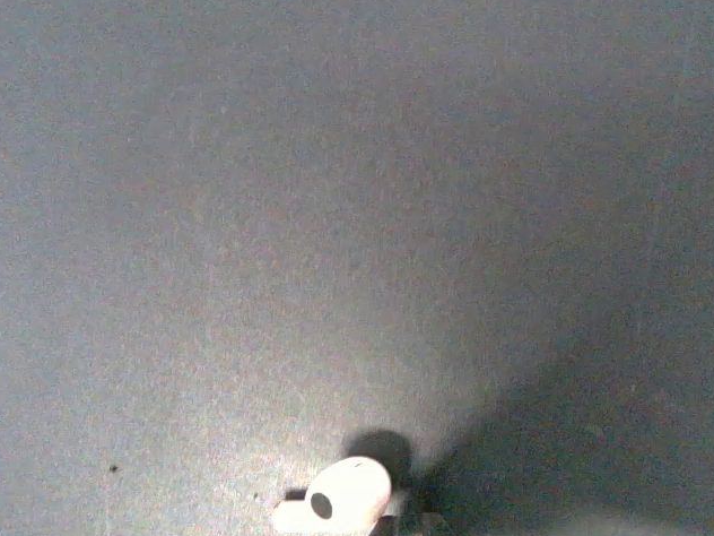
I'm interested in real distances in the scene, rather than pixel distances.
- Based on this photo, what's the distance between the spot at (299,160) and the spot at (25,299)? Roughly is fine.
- approx. 9 centimeters
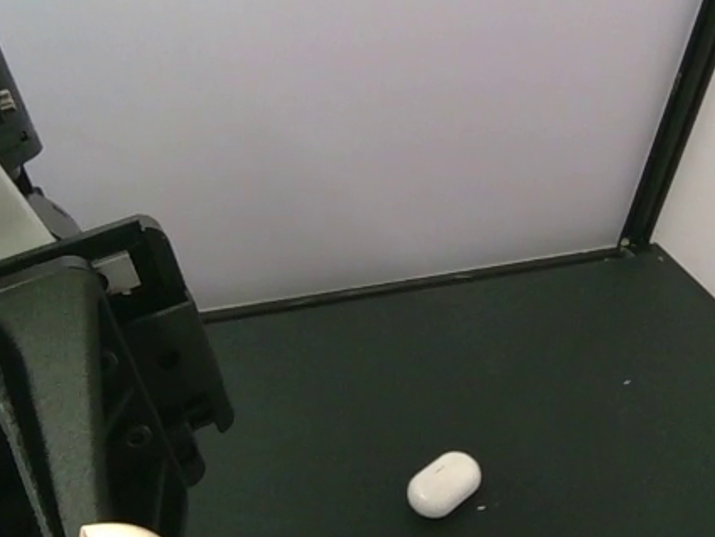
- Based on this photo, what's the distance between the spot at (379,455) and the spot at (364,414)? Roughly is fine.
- approx. 5 centimeters
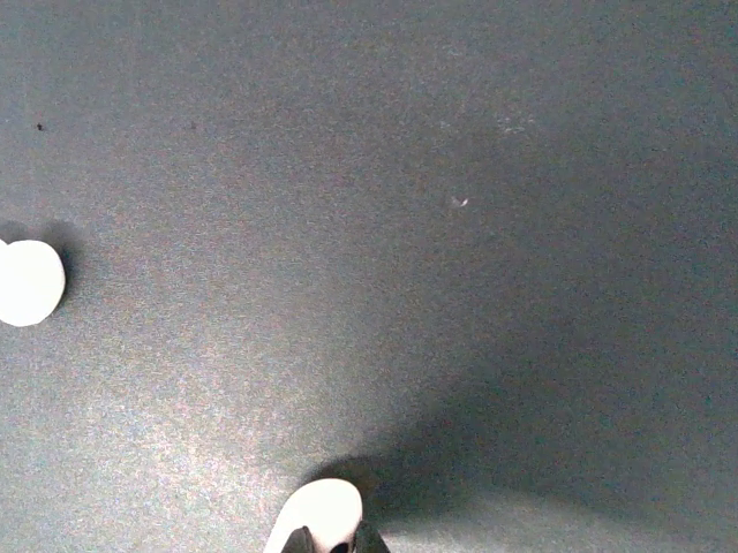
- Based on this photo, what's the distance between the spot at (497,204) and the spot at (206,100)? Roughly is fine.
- approx. 7 centimeters
